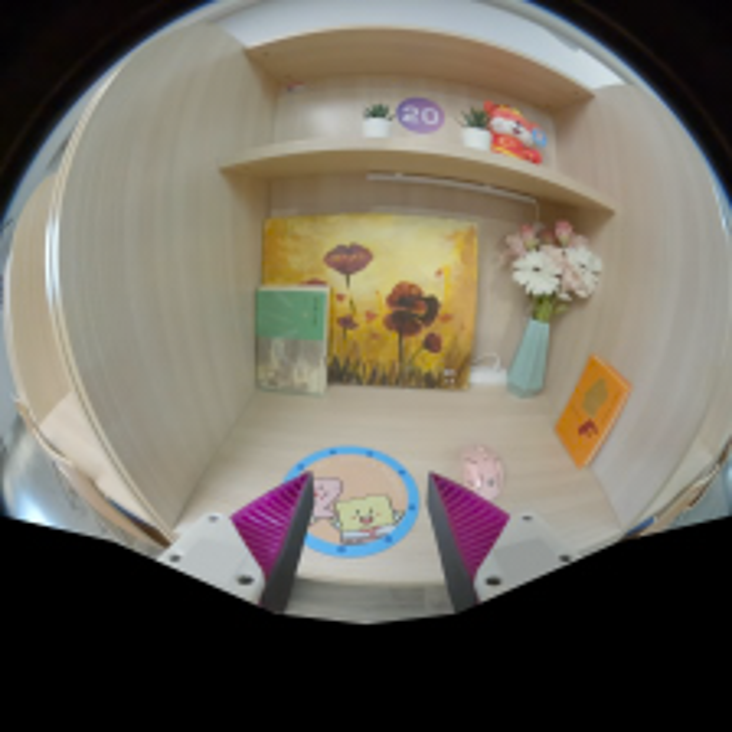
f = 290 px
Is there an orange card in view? Yes.
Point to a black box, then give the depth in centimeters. I can't tell, because I don't see any black box.
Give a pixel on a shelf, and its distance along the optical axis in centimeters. (377, 161), 42.0 centimeters
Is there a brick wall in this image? No.
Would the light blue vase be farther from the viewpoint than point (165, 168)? Yes.
